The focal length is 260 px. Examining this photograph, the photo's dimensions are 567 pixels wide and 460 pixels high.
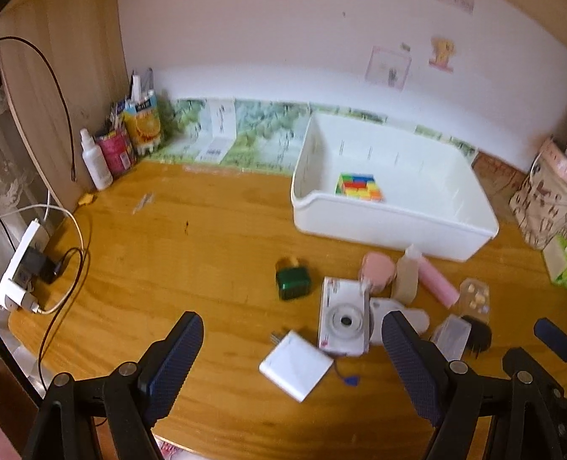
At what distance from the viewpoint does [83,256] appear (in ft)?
1.092

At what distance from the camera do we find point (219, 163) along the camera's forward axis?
48.9 cm

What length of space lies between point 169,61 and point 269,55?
218 millimetres

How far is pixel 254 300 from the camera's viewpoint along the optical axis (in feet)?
1.001

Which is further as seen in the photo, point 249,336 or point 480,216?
point 480,216

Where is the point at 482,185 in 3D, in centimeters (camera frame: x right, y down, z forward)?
(46.8, -11.4, 47.4)

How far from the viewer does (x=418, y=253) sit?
32.5 centimetres

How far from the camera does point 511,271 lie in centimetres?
33.9

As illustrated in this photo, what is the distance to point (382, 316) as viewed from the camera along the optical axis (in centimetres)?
27.5

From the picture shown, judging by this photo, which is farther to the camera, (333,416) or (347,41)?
(347,41)

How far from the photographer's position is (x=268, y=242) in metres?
0.364

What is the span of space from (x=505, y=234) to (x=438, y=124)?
0.273 m

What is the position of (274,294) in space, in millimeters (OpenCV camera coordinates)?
(-11, 79, 311)

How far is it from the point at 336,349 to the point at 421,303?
0.144 meters

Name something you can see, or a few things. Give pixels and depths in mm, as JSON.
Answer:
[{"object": "coloured cube", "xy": [359, 188], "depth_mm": 364}, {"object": "desk", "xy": [188, 258], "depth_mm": 341}, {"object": "white bin", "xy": [395, 225], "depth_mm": 316}]

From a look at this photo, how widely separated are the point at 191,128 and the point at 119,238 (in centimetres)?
31.5

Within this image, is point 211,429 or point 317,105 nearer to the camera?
point 211,429

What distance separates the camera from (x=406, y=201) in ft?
1.423
